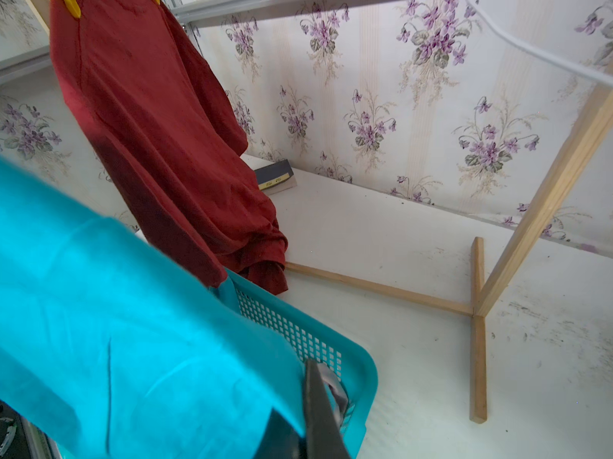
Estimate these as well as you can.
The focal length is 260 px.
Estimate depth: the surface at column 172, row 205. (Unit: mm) approximately 244 millimetres
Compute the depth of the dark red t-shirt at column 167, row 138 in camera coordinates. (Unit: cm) approximately 27.4 centimetres
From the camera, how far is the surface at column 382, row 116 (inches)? approximately 21.8 inches
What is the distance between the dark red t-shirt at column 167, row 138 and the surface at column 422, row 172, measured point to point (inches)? approximately 20.1 inches
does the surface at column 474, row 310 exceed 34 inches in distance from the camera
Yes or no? no
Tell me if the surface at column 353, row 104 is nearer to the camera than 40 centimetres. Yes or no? no
